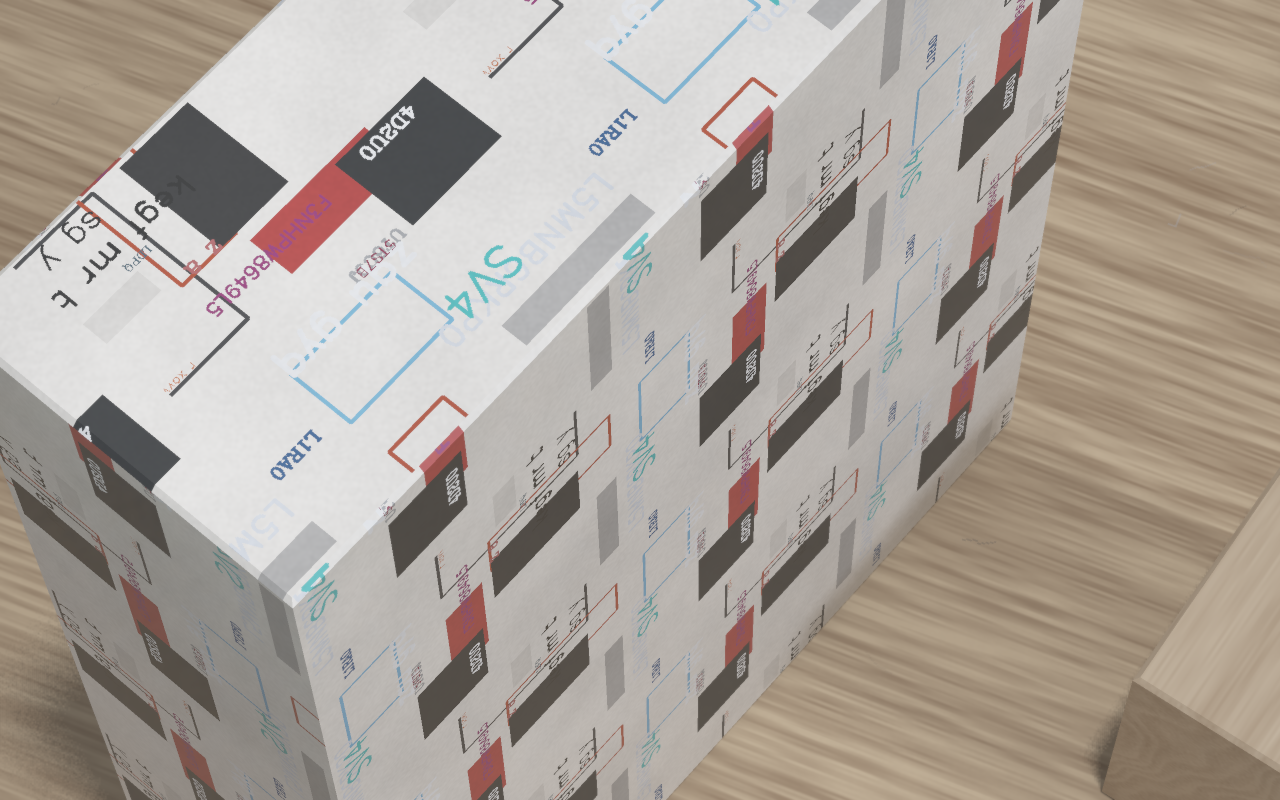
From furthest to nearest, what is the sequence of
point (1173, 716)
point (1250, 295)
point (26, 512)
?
point (1250, 295), point (1173, 716), point (26, 512)

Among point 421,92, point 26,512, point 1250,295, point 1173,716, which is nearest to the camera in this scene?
point 421,92

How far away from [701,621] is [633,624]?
33mm

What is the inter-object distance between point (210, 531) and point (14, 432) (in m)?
0.044

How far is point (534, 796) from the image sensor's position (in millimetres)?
625

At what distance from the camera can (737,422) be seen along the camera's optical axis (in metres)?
0.586

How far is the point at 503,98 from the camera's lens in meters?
0.511

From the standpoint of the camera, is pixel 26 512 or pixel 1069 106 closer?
pixel 26 512

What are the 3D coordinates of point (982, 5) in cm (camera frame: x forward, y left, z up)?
(55.4, -4.7, 5.4)

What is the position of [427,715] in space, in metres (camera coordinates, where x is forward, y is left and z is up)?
(0.554, 0.029, -0.043)

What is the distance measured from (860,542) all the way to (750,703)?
3.5cm

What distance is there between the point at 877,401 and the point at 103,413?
18.2 cm

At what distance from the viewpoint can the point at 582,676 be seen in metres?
0.604

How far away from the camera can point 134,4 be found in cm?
76.5

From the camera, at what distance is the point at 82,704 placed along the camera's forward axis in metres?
0.706

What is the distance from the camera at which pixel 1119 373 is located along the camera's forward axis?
0.731 m

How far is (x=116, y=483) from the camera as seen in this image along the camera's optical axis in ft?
1.637

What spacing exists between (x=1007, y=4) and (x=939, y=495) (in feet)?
0.561

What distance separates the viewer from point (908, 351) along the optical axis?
2.095 ft

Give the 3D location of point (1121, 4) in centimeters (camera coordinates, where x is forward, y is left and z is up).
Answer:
(76.3, -9.1, 7.5)

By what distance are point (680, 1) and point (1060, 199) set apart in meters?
0.241

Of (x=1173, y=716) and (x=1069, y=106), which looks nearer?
(x=1173, y=716)

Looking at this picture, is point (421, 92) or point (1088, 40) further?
point (1088, 40)
